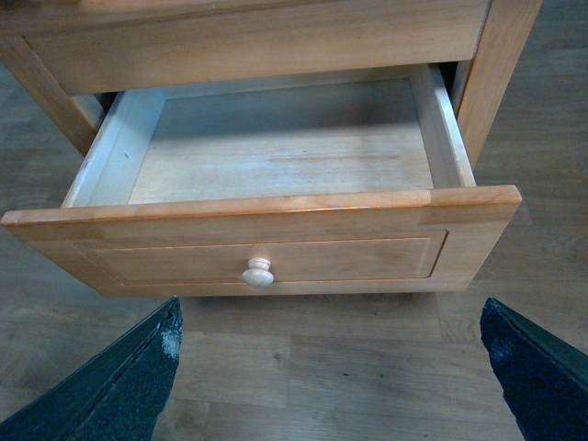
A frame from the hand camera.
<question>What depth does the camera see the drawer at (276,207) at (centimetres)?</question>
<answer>25 centimeters</answer>
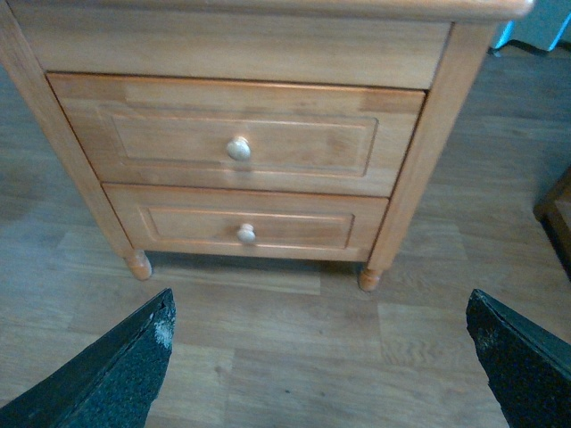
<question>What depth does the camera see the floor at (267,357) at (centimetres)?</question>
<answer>57 centimeters</answer>
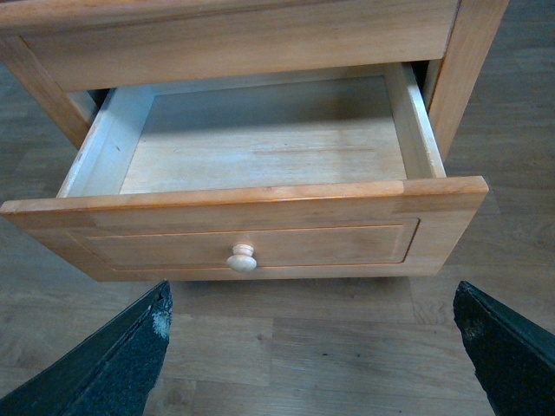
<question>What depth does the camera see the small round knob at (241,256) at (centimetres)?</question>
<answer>30 centimeters</answer>
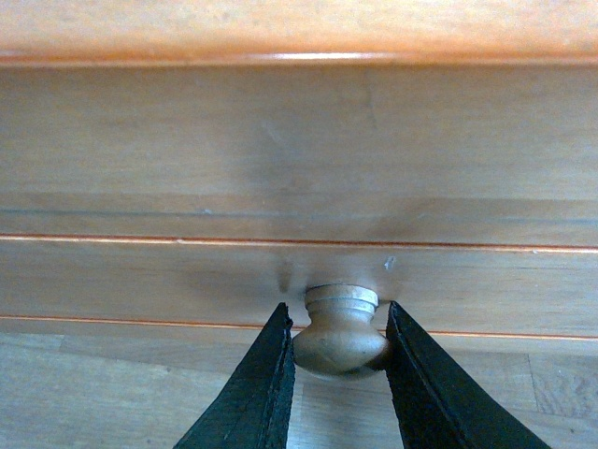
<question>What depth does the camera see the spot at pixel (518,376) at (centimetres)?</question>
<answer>41 centimeters</answer>
